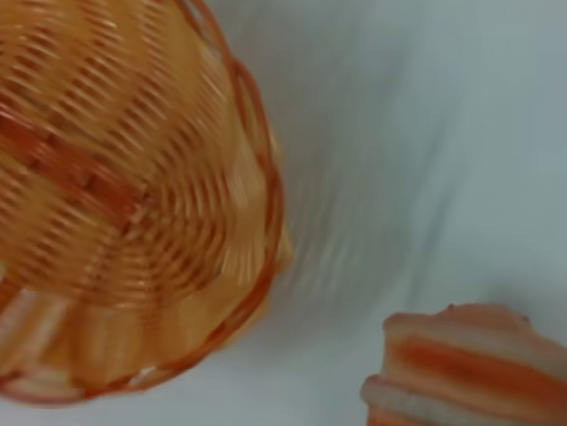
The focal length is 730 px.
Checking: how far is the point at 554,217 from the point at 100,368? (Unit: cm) ~14.4 centimeters
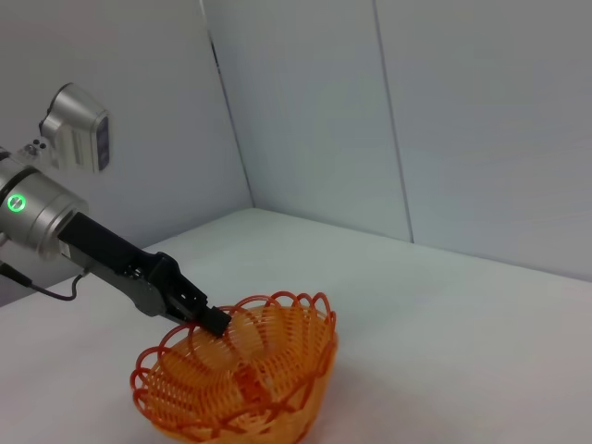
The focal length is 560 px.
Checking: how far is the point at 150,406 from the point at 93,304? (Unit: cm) ~34.9 centimeters
